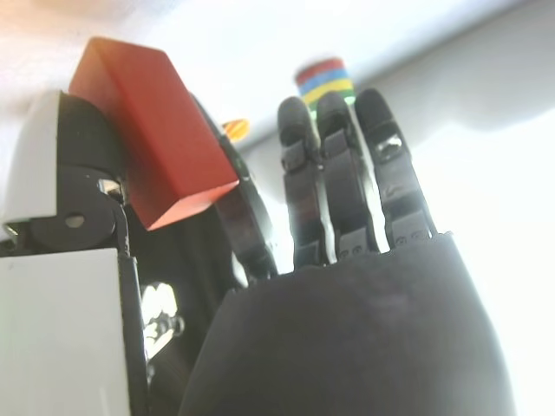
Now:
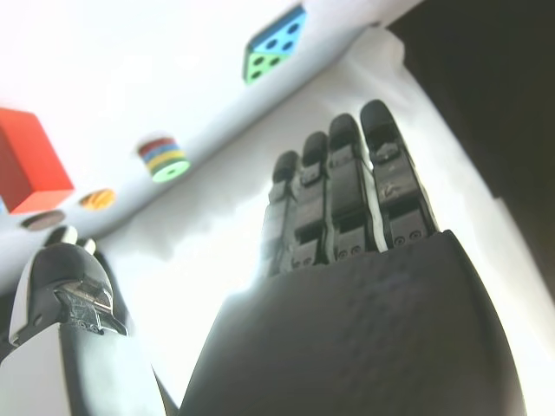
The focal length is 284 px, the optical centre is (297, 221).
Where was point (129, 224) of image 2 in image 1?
[247, 154]
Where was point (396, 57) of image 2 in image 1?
out of view
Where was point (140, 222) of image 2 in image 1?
[260, 153]
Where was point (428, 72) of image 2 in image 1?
out of view
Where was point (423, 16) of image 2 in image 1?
out of view
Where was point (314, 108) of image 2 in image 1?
out of view
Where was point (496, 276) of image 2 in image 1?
out of view
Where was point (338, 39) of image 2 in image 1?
out of view
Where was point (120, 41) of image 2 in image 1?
out of view
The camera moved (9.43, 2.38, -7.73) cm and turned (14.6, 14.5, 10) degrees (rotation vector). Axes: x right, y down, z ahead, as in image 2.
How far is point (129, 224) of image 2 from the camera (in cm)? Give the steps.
Same point in image 1: (247, 154)
Lens distortion: small
Corrected for the turn = (247, 154) rotated by (-14.6, -14.5, -10) degrees = (164, 242)
Disparity in x = 164 - 129 = 35 px
Pixels from centre = 164 - 297 = -133 px
Depth = (focal length * move right - pixels from centre * move ahead) / disparity = (284 * 9.43 - (-133) * (-7.73)) / 35 = (2678.12 - 1028.09) / 35 = 1650.03 / 35 = 47.1 cm
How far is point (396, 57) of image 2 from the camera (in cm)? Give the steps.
Same point in image 1: out of view, so can't triangulate
Depth by eye ~ 31.0 cm
